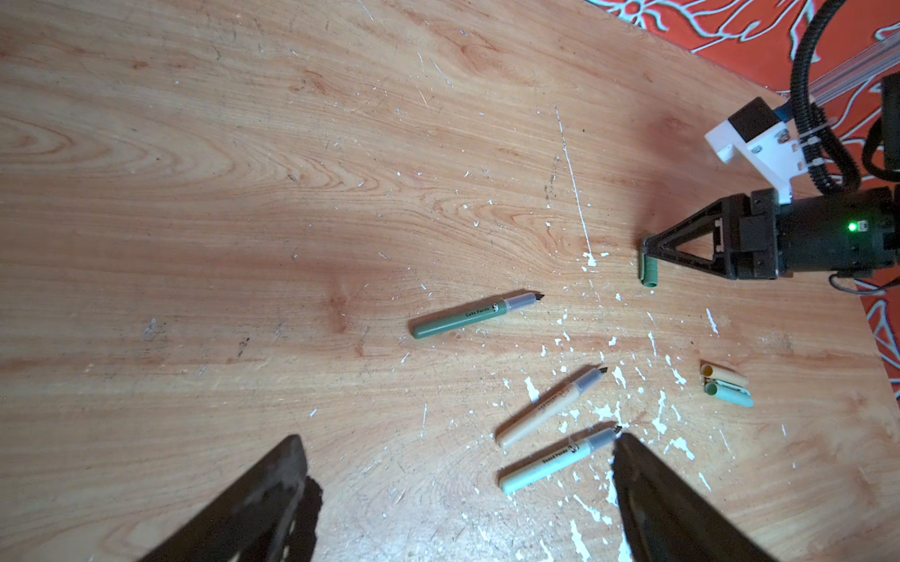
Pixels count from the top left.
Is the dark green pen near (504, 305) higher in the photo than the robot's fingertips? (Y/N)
Y
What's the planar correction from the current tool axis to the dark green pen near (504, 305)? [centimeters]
right: 4.2 centimeters and down: 5.5 centimeters
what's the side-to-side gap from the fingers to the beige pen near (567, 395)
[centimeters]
right: 9.4 centimeters
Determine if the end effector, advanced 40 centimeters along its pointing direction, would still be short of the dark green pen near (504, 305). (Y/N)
N
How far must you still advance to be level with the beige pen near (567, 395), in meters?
0.129 meters
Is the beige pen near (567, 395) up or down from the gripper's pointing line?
down
